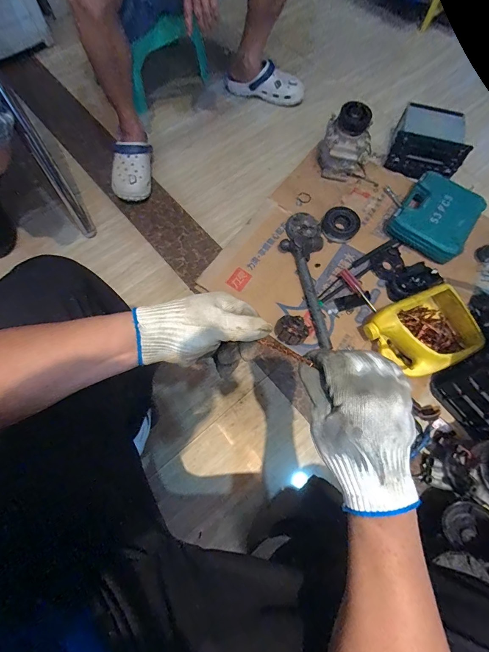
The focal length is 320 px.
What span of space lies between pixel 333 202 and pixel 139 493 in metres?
0.930

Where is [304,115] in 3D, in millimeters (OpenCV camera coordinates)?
(219, -768, 1169)

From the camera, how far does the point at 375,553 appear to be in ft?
0.794

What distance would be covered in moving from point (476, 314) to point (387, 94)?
3.202 ft

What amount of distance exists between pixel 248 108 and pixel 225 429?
113.0 cm

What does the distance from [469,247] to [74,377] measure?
1.057 m

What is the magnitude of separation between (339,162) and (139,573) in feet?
3.512

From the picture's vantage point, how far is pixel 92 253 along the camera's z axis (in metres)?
0.915

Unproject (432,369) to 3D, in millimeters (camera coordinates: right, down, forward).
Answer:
(426, 98, 729)

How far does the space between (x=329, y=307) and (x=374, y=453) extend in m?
0.628

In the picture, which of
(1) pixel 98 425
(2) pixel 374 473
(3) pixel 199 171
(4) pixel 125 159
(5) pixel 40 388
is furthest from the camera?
(3) pixel 199 171

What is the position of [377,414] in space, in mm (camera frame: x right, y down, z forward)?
(103, 68, 247)

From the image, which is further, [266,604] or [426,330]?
[426,330]

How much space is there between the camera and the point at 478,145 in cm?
113.2

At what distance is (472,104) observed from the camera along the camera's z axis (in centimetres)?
119.8

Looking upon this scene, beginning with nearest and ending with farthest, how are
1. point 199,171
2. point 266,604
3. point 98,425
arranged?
point 266,604 < point 98,425 < point 199,171

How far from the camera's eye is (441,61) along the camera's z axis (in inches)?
50.95

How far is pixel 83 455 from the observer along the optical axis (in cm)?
43.6

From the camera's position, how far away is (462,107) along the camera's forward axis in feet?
4.005

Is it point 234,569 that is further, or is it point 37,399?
point 234,569

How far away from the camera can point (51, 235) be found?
95.6cm

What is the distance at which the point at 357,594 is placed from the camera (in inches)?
9.55

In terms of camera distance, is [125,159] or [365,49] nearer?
[125,159]
